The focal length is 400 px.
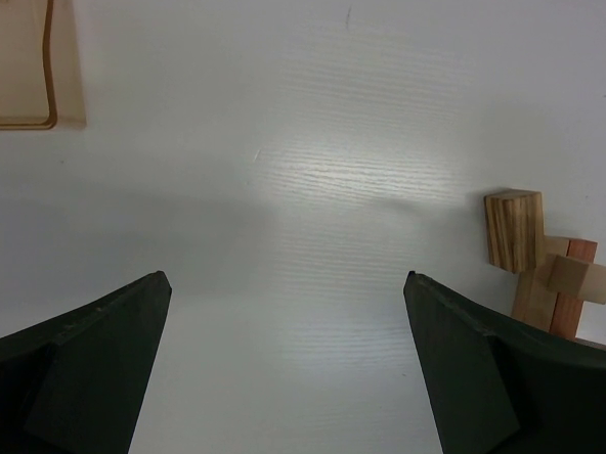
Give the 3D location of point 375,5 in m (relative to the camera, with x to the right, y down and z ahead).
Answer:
(0.050, -0.154, 0.279)

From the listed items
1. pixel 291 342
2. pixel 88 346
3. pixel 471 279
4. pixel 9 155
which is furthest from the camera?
pixel 471 279

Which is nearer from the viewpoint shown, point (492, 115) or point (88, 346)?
point (88, 346)

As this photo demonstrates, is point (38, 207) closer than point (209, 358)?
Yes

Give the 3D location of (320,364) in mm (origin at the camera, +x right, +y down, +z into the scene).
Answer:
(14, 110, 318)

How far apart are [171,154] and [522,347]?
24.2 centimetres

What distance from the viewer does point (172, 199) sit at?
272 mm

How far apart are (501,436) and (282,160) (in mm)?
231

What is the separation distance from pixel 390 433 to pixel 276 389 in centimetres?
11.4

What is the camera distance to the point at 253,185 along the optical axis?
282mm

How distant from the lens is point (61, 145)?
25.2cm

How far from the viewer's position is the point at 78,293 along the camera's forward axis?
0.882 ft

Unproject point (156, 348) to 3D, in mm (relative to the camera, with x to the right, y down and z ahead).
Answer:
(-50, 42, 136)

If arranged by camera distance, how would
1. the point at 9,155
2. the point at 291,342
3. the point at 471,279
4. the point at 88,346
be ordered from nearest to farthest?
the point at 88,346 → the point at 9,155 → the point at 291,342 → the point at 471,279

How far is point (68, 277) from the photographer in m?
0.266

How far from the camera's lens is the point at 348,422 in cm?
33.3

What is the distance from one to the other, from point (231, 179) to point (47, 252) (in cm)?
12.9

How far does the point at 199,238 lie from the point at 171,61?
117 millimetres

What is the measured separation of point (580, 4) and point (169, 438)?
46.3 centimetres

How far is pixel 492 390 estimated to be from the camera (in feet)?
0.263

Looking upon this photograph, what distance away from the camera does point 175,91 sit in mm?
261

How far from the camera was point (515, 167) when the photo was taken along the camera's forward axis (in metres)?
0.326

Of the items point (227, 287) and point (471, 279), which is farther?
point (471, 279)
